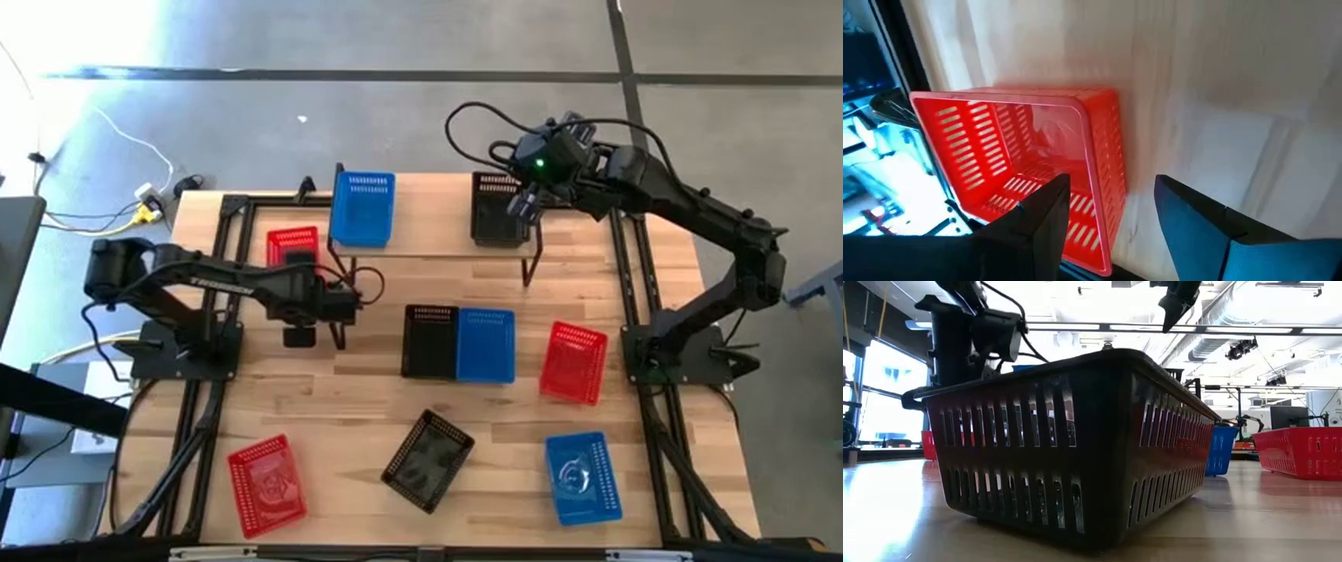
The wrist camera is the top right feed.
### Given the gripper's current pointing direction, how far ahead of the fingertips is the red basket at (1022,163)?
Approx. 12.8 cm

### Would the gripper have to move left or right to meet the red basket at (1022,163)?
Left

